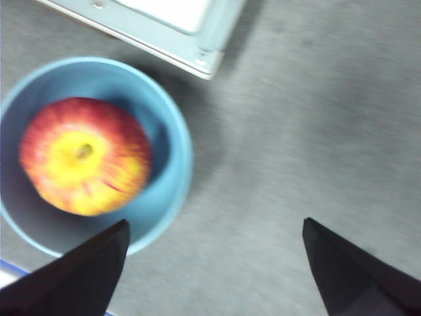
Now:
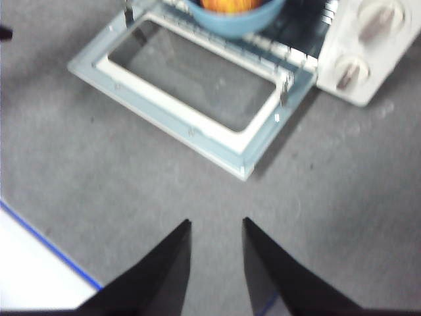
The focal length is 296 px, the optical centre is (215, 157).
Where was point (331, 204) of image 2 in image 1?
[342, 96]
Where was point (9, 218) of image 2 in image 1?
out of view
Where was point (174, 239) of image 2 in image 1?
on the gripper
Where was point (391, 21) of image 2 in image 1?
out of view
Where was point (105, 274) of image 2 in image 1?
[26, 253]
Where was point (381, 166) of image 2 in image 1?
[411, 25]
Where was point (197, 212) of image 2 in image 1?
hidden
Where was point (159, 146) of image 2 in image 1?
[58, 42]
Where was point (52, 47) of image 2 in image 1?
out of view
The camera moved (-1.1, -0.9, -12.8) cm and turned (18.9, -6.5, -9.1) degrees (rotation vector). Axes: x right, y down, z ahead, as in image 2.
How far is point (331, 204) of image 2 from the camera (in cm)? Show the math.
In image 1: (342, 96)
Lens distortion: small
With the camera's turn undone = (342, 96) rotated by (-18.9, 6.5, 9.1) degrees = (384, 219)
Shift in x = 384 - 331 = 53 px
Pixels from centre = 384 - 215 = 169 px
Depth = (focal length * move right - pixels from centre * move ahead) / shift = (296 * (-1.1) - 169 * (-12.8)) / 53 = (-325.6 - (-2163.2)) / 53 = 1837.6 / 53 = 34.7 cm
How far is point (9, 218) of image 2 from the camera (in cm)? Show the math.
In image 1: out of view, so can't triangulate
Depth by eye ≈ 37.4 cm
